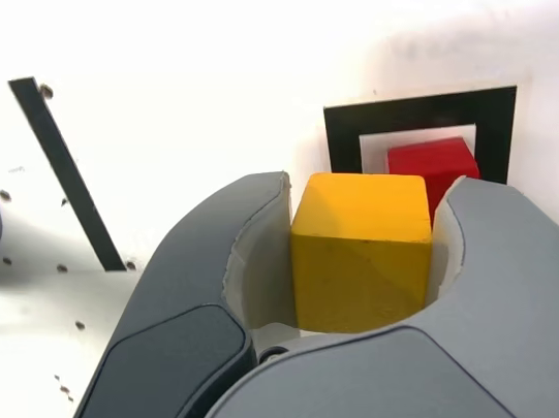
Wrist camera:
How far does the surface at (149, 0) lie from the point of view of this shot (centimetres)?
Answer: 21 cm from the camera.
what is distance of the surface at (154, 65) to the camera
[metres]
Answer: Depth: 0.23 m.
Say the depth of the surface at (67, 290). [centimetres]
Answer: I'd estimate 34 cm.
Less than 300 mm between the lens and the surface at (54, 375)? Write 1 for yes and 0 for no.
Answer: 0
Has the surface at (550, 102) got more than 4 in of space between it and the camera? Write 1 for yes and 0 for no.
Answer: 1
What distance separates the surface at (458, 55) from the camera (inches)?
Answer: Around 8 in.
